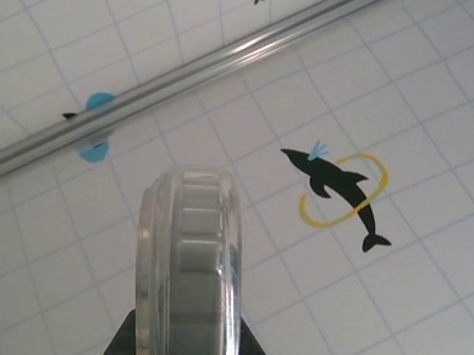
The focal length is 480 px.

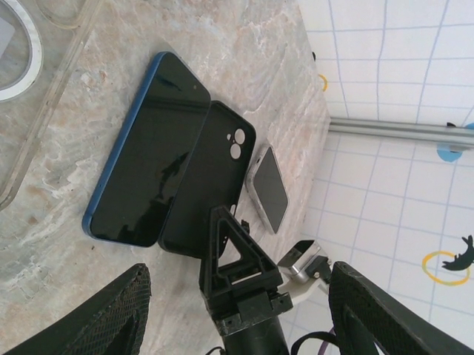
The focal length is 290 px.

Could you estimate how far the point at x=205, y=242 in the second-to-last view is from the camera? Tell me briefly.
0.074 m from the camera.
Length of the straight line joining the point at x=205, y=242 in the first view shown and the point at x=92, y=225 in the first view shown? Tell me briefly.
Roughly 0.631 m in a straight line.
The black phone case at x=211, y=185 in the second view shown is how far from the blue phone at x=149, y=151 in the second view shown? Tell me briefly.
~0.096 m
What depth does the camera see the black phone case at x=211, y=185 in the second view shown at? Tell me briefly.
About 0.302 m.
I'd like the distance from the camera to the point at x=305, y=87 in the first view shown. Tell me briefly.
That's 0.739 m.
